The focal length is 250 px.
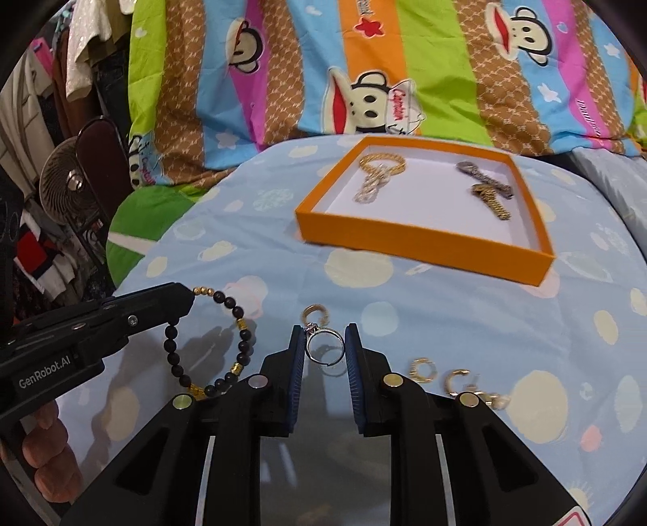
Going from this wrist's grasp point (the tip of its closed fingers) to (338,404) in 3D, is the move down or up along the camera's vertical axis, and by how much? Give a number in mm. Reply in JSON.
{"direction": "down", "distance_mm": 36}

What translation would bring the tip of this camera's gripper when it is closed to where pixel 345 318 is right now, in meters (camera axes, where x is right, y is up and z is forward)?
(0.013, 0.006, 0.034)

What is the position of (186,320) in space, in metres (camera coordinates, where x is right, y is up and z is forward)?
(-0.118, -0.041, 0.188)

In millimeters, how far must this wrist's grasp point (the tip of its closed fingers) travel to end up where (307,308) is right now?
50

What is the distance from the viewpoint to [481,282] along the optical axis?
0.16 m

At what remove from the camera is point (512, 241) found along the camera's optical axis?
0.582 feet

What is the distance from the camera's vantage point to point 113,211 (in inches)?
18.54

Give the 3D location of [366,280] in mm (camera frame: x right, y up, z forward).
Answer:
(30, -6, 182)

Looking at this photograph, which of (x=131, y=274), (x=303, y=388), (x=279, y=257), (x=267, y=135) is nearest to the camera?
(x=303, y=388)

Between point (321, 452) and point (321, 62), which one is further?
point (321, 62)

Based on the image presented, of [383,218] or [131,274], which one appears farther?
[131,274]

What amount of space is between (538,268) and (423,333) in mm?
101

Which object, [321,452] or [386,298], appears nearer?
[321,452]

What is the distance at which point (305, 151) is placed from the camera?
391 millimetres

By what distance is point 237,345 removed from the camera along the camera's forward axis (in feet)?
0.54

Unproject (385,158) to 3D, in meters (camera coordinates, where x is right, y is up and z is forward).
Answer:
(0.083, 0.157, 0.313)

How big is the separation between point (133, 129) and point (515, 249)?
700 mm

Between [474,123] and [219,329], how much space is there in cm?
55.9

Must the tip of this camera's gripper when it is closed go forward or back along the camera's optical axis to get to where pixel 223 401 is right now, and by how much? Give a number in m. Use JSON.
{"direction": "back", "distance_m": 0.064}

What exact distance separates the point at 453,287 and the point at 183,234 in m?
0.31

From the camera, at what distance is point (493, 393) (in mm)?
106

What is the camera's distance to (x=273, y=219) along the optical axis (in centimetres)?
26.1

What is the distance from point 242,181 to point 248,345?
0.28 m

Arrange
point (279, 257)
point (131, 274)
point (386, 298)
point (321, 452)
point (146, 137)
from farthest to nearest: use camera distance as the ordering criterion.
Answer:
point (146, 137), point (131, 274), point (279, 257), point (386, 298), point (321, 452)

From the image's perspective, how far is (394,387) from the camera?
0.07 metres

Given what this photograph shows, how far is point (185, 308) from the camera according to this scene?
0.12m
